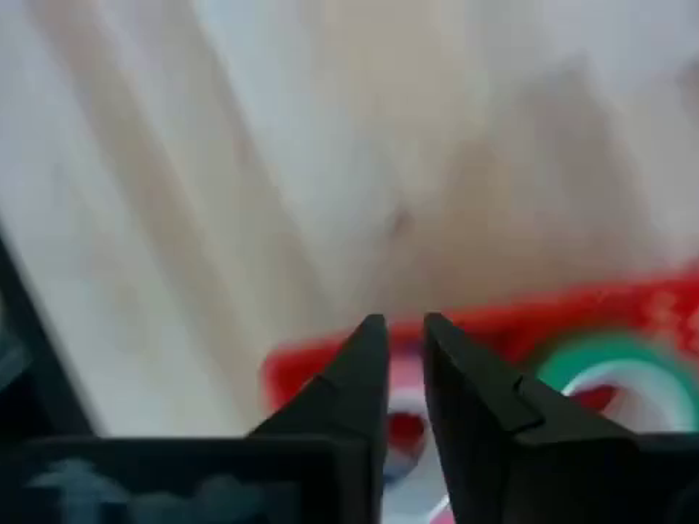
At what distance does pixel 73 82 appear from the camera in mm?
227

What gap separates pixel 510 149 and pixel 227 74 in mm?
127

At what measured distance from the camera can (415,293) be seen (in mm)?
214

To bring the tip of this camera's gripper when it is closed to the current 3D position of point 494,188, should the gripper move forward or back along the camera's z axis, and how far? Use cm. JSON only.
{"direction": "forward", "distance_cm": 9.0}

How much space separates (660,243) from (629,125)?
0.050 m

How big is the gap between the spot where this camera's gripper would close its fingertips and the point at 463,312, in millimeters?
106

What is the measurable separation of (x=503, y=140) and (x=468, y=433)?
0.150 m

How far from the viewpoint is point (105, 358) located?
0.246 m

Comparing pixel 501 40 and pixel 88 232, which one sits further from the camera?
pixel 88 232

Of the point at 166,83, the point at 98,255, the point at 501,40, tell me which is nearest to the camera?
the point at 501,40

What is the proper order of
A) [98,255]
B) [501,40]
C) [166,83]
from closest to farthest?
1. [501,40]
2. [166,83]
3. [98,255]

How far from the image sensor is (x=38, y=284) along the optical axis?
24.6 cm

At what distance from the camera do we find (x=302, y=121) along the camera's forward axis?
20.8 centimetres

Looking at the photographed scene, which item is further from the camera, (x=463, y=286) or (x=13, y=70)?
(x=13, y=70)

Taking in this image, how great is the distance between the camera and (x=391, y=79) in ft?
0.649

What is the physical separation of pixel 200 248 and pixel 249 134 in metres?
0.058

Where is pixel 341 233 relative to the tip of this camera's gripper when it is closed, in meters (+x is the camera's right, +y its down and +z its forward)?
(-0.019, -0.031, 0.105)

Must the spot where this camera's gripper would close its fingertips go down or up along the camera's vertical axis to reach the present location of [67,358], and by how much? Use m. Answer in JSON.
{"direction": "down", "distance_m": 0.032}

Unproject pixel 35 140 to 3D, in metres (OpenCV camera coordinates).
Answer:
(-0.152, -0.059, 0.235)

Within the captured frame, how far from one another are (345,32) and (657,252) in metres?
0.159

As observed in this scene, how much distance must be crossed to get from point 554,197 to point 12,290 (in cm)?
26.6

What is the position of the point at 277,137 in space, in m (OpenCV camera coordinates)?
(-0.031, -0.055, 0.211)

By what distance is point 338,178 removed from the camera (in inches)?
8.25

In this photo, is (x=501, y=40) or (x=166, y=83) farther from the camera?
(x=166, y=83)

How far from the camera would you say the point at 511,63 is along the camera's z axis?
188 millimetres

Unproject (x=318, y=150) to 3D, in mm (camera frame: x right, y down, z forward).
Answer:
(-13, -49, 209)

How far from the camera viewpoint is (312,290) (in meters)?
0.222
